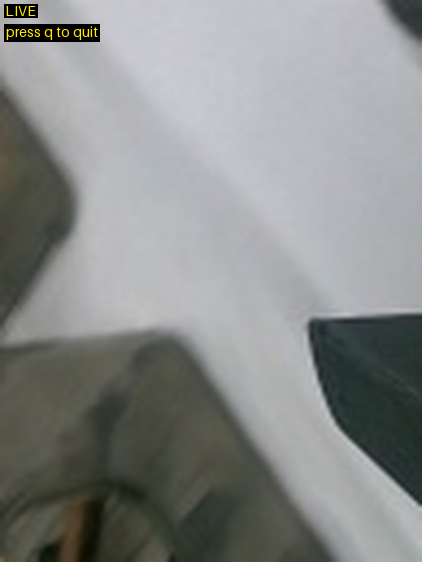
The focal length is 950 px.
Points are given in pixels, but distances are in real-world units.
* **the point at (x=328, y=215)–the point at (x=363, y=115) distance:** 20 mm
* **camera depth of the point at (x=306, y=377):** 185 mm
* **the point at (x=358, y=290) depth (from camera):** 176 mm
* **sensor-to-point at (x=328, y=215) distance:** 179 mm
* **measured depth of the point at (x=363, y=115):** 173 mm
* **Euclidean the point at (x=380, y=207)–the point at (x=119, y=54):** 79 mm
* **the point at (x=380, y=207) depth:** 171 mm
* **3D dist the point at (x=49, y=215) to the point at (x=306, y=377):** 75 mm
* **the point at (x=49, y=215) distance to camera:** 224 mm
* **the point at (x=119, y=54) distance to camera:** 216 mm
